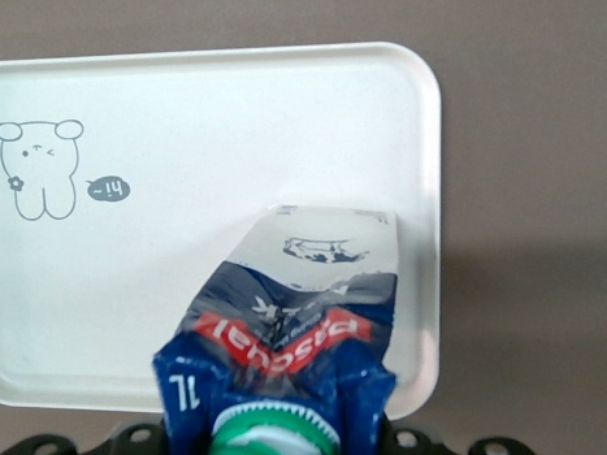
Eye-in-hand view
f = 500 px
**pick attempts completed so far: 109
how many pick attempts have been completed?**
109 pick attempts

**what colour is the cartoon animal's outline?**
grey

**I want to know how far the tray at (95, 289) is from the camera. Roughly is fine. Tell me briefly.**
33 cm or so.

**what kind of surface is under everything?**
a plain brownish-grey surface

**What's the difference between how far the spot at (237, 66) is and how far the spot at (284, 382) is from the camera? Roughly is fine. Tell me briefly.**
The gap is 19 cm.

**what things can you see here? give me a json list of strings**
["tray", "milk carton", "gripper"]

**I'd like the distance from the camera to the spot at (498, 354). Roughly is fine. Tell me briefly.**
Depth: 30 cm.

